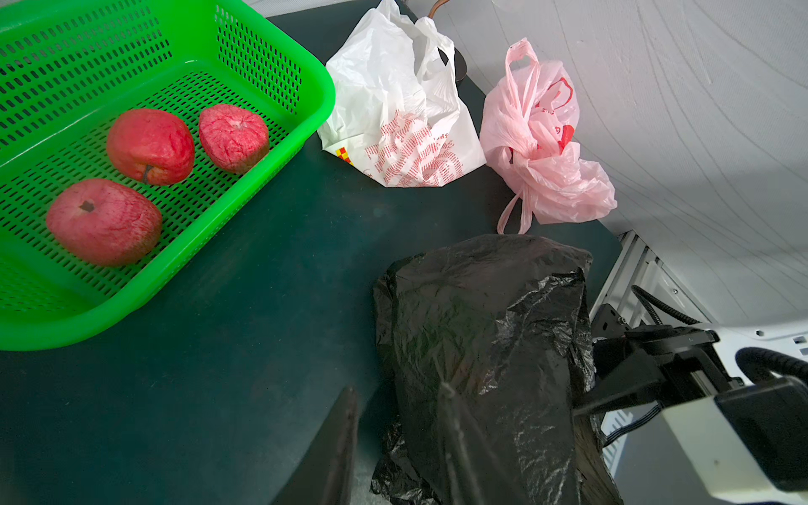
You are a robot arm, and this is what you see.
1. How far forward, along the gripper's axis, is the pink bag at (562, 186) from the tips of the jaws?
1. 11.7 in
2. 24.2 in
1
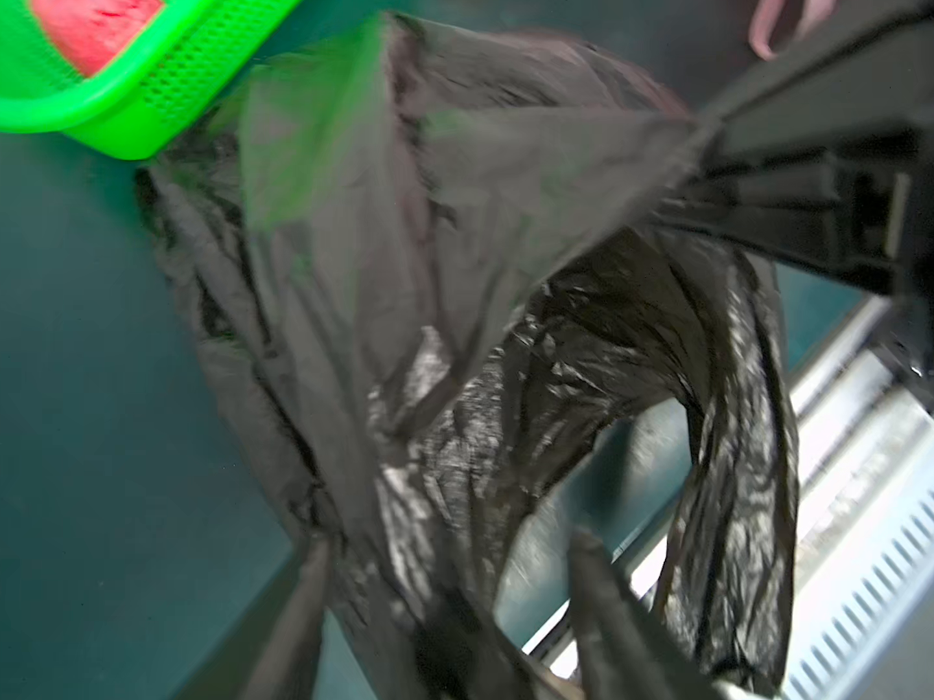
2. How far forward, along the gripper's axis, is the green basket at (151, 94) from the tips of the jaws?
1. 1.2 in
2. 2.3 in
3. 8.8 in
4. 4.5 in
3
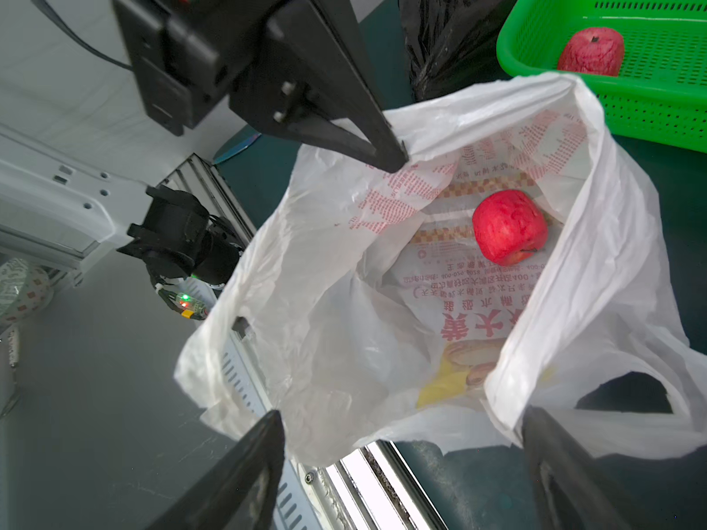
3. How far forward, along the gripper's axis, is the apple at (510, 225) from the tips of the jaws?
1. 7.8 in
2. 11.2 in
1
